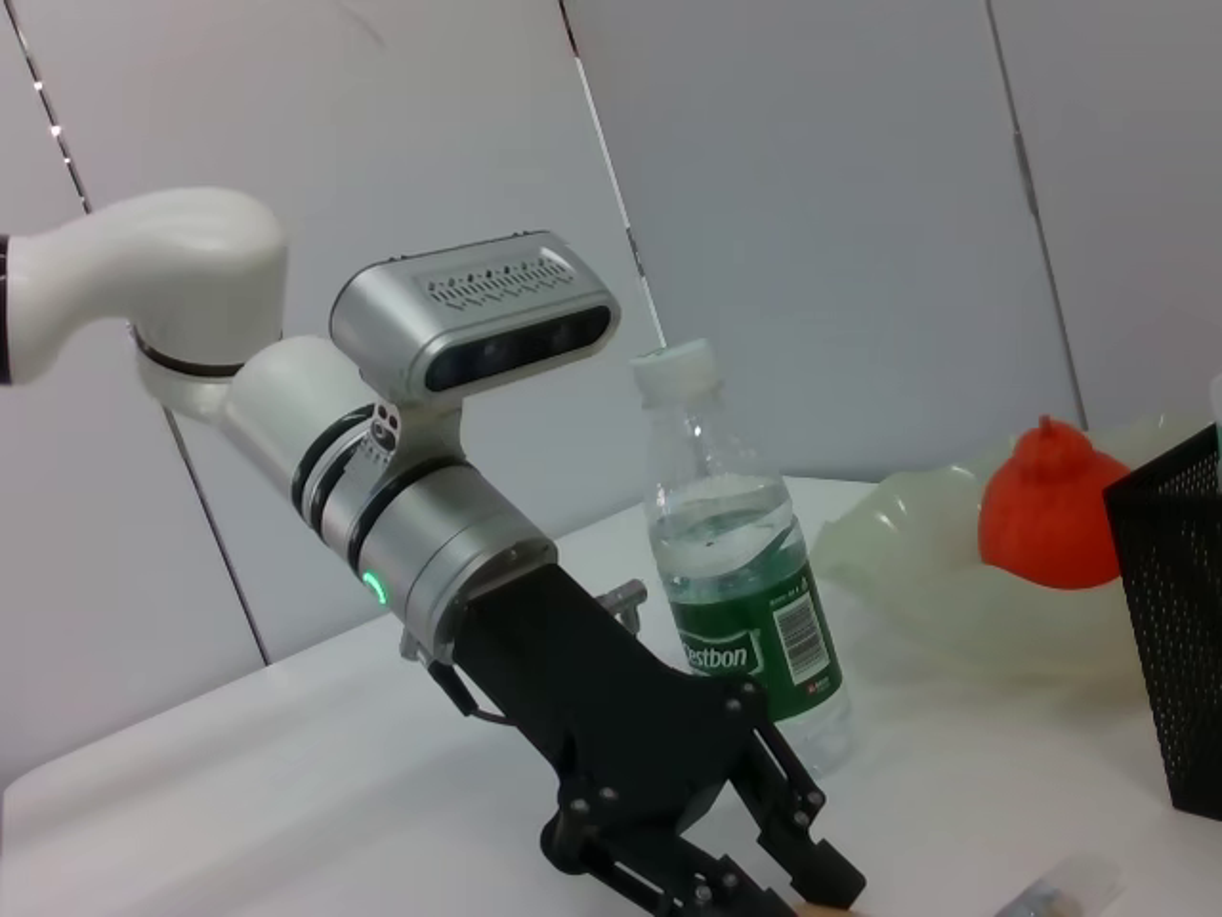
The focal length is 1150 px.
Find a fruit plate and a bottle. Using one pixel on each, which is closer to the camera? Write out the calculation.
Fruit plate: at (902, 553), depth ≈ 58.0 cm
Bottle: at (728, 543), depth ≈ 44.5 cm
Depths: 44.5 < 58.0
Answer: bottle
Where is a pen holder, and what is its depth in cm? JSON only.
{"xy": [1165, 511], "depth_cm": 33.7}
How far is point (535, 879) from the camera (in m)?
0.455
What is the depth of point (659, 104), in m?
0.911
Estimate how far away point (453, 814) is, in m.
0.533
